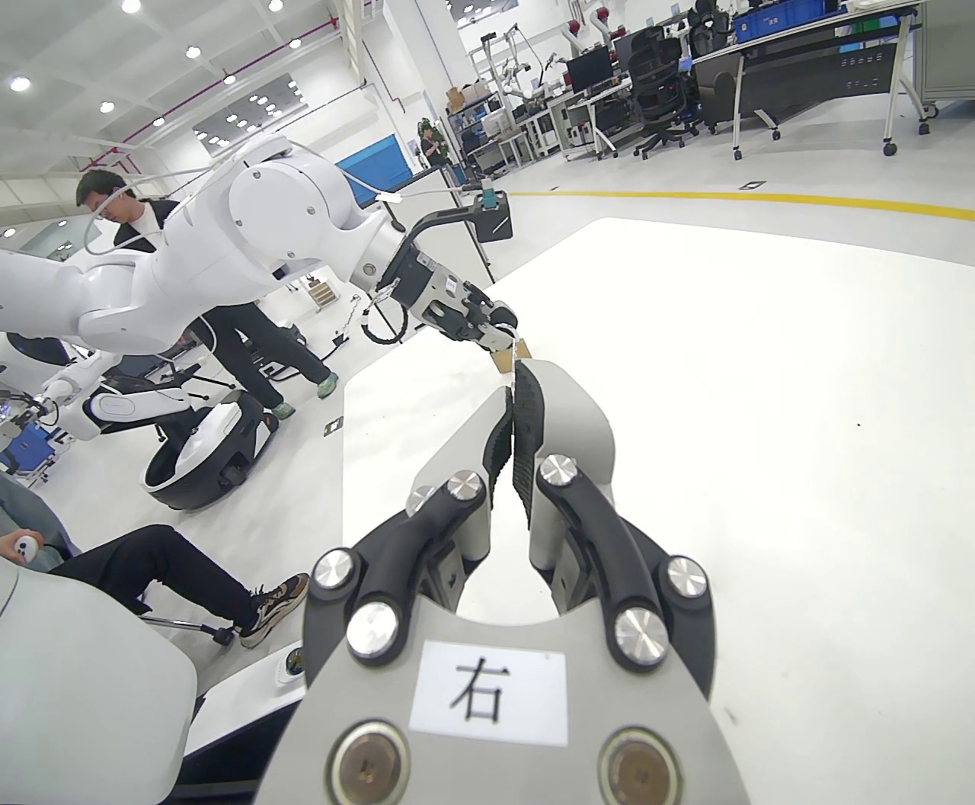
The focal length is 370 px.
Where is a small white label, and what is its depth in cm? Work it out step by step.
Position in the image: (472, 691)
Opposite edges: (416, 686), (566, 700)
Span in the image = sqrt((566 - 416)**2 + (700 - 686)**2) = 151 px
True span ~ 2.2 cm
Depth = focal length * true span / span in the image = 370 * 2.2 / 151 = 5.4 cm
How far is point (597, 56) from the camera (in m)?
3.969
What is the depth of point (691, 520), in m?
0.227
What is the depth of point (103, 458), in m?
3.343
